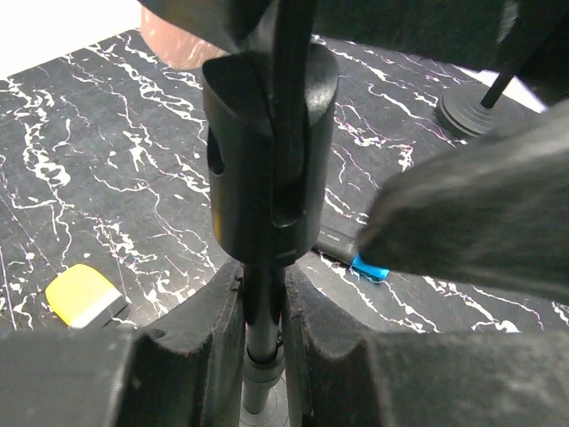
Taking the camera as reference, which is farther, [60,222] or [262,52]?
[60,222]

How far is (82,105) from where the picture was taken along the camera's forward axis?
44.9 cm

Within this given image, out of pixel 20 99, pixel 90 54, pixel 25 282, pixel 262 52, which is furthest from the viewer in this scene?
pixel 90 54

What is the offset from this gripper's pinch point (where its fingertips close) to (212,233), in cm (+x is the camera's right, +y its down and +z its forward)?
(-6.2, 0.0, 22.0)

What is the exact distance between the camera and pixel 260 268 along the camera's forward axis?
0.095 m

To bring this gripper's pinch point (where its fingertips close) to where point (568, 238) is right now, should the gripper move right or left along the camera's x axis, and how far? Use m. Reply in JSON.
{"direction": "right", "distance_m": 0.042}

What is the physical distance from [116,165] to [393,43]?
369mm

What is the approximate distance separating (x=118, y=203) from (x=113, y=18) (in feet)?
1.065

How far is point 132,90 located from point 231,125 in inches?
18.24

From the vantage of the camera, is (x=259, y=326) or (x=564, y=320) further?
(x=564, y=320)

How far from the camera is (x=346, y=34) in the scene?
0.092 meters

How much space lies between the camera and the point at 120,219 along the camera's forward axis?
364 millimetres

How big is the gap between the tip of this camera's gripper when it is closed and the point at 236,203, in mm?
71

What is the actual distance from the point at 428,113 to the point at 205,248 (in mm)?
352

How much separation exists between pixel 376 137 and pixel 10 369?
1.571 ft

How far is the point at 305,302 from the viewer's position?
97mm

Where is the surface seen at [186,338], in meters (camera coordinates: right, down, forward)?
(-0.018, 0.023, 0.070)

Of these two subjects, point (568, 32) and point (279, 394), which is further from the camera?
point (279, 394)

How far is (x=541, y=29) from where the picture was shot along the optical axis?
10.6 centimetres

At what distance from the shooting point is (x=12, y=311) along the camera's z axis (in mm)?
301

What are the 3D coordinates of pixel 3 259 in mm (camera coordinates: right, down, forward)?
(-248, 40, 326)

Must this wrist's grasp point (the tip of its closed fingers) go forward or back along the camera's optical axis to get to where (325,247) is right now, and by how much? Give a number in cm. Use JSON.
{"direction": "forward", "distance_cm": 21.6}

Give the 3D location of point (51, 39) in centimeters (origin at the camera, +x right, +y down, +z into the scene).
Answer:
(-30.8, -22.9, 49.2)

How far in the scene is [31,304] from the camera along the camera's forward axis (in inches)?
12.07

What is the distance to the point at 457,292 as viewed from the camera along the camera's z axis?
36.6 cm

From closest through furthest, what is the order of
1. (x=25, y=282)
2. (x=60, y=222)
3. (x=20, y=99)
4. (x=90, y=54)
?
(x=25, y=282) → (x=60, y=222) → (x=20, y=99) → (x=90, y=54)

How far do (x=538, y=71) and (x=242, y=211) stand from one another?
0.096 m
